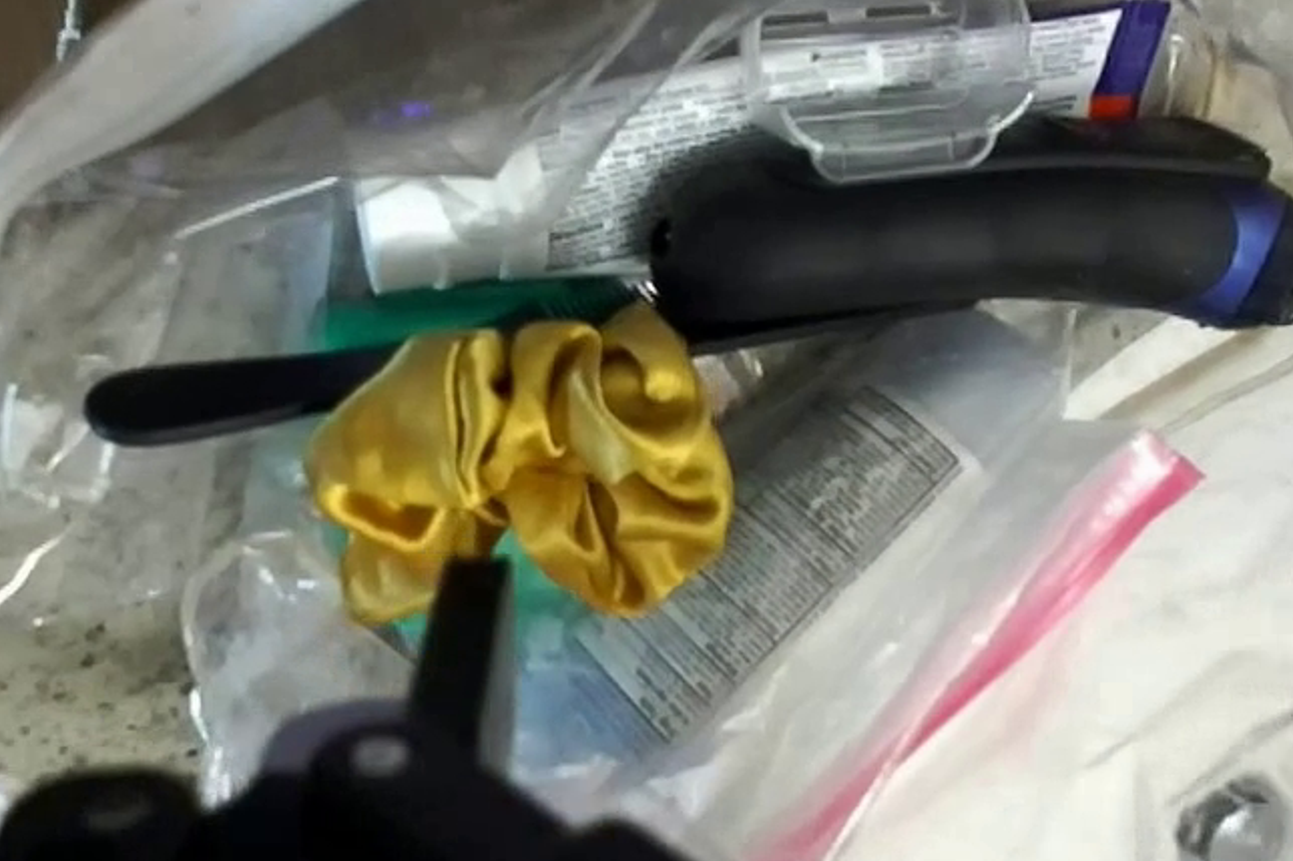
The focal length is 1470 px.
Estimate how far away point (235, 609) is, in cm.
27.9
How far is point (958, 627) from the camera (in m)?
0.284
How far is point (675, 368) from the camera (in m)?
0.268
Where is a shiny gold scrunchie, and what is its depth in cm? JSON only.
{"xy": [541, 464], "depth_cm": 28.1}
